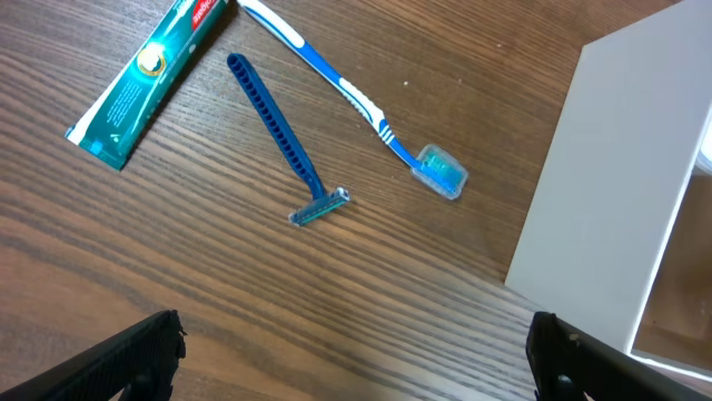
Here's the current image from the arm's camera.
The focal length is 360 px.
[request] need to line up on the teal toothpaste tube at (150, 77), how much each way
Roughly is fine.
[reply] Move the gripper 120 millimetres left and 45 millimetres up.
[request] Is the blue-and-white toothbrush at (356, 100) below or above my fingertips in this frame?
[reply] In the frame, the blue-and-white toothbrush at (356, 100) is above the fingertips.
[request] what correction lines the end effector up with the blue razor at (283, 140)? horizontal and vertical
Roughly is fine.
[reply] About 47 millimetres left and 5 millimetres up.
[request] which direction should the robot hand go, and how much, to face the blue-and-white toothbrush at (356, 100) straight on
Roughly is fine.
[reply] Shift 0 millimetres right and 28 millimetres up.
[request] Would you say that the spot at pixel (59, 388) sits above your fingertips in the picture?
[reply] No.
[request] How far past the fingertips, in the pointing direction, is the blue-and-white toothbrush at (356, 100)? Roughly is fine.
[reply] Estimated 164 millimetres.
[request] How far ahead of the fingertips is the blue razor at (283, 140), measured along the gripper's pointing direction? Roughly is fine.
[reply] Still 153 millimetres.
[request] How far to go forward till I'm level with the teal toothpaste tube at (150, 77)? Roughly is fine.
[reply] Estimated 149 millimetres.
